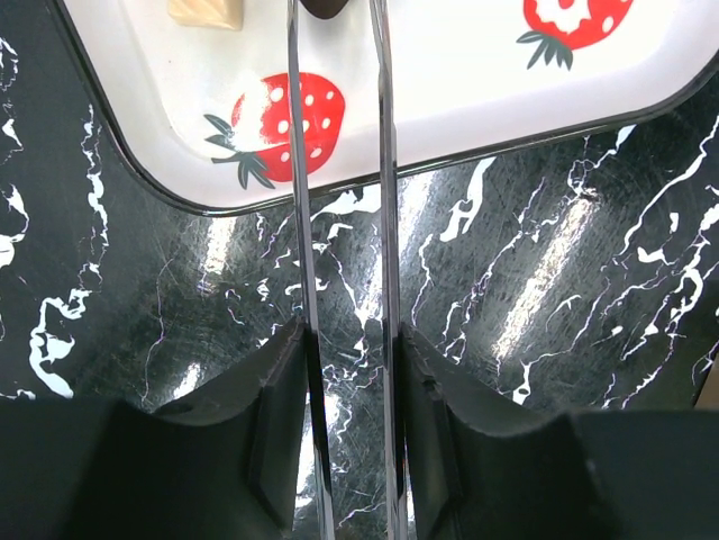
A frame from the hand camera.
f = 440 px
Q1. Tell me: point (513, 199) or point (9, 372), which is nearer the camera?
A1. point (513, 199)

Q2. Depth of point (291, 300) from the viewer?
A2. 0.240 meters

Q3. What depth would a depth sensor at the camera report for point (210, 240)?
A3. 0.223 meters

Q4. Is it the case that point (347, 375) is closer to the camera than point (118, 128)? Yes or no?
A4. no

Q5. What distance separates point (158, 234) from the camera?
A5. 0.221 meters

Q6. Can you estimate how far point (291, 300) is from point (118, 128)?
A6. 0.115 meters

